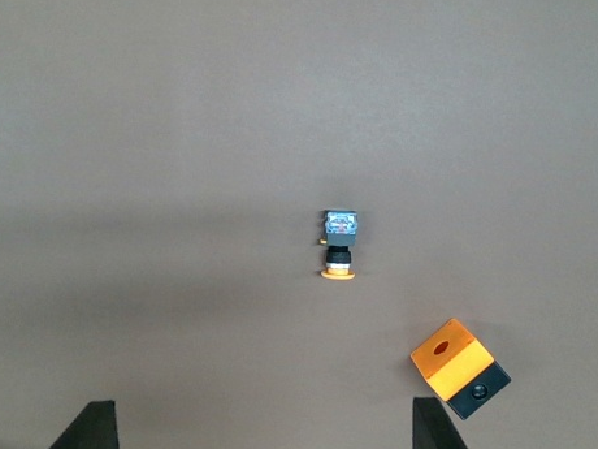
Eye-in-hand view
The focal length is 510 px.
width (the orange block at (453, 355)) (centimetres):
6.9
